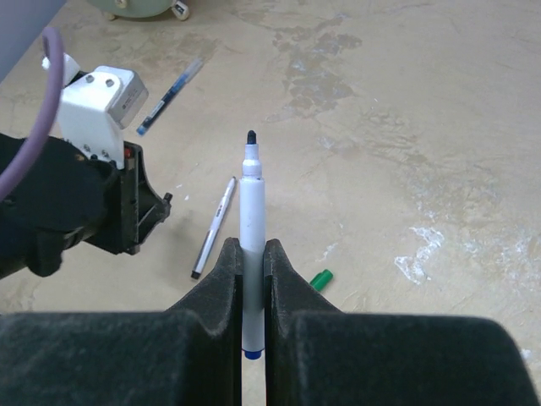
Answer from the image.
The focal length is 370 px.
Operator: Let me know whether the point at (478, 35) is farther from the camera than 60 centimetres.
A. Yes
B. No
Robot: B
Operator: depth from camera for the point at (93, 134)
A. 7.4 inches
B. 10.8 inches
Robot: B
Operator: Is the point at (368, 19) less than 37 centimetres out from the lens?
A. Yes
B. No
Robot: B
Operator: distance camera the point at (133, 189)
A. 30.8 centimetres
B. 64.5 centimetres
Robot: A
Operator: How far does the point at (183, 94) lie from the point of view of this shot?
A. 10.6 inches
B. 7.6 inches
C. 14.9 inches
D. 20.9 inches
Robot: D
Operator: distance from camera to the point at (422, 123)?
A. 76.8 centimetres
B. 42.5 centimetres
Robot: B
